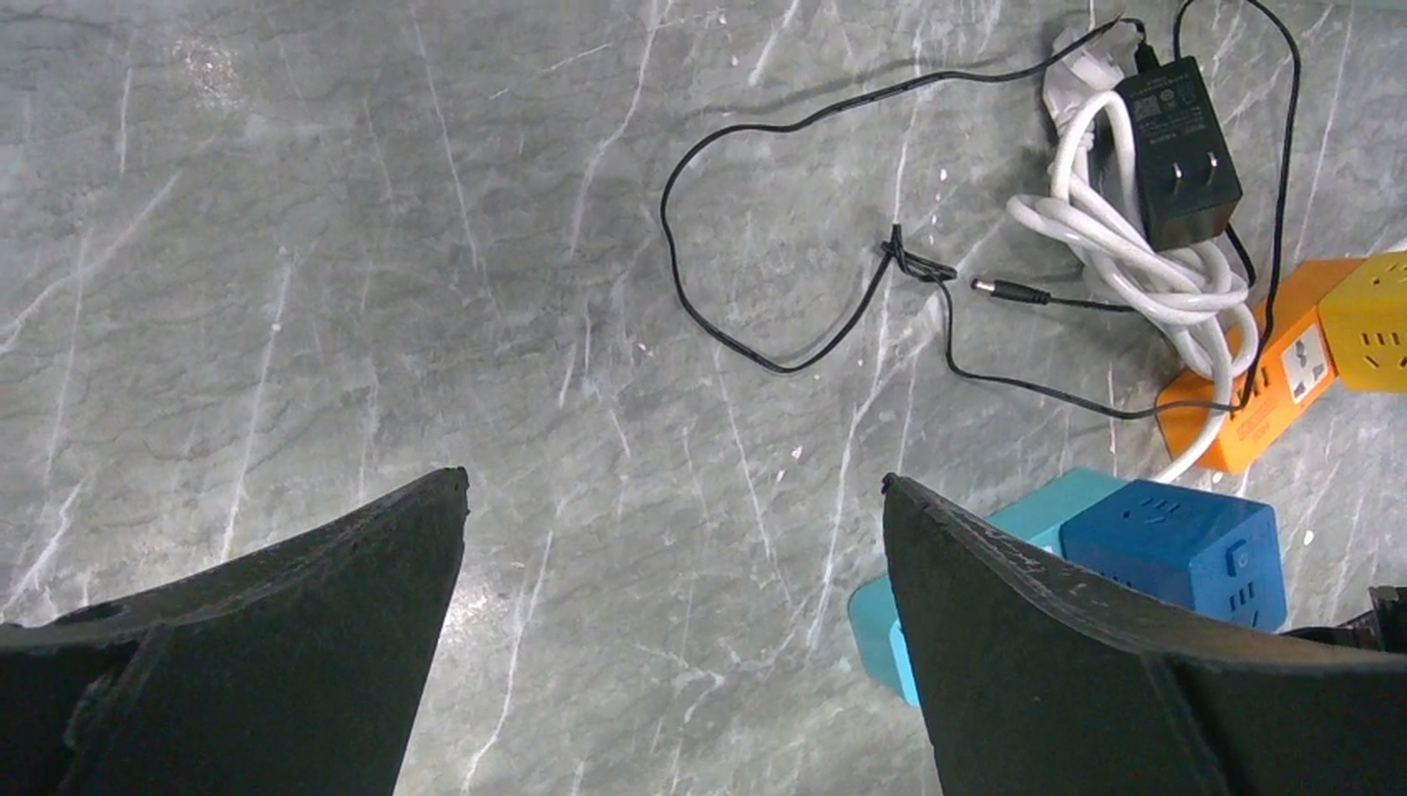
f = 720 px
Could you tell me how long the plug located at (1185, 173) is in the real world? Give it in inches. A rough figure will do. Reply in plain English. around 3 inches
